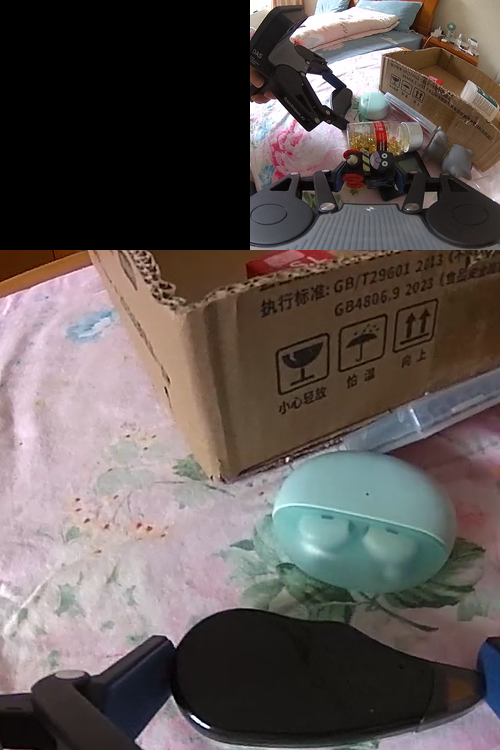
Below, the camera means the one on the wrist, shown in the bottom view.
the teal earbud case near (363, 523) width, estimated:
0.06 metres.
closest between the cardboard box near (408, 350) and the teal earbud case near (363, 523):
The teal earbud case.
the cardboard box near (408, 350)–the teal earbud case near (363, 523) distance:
0.08 metres.
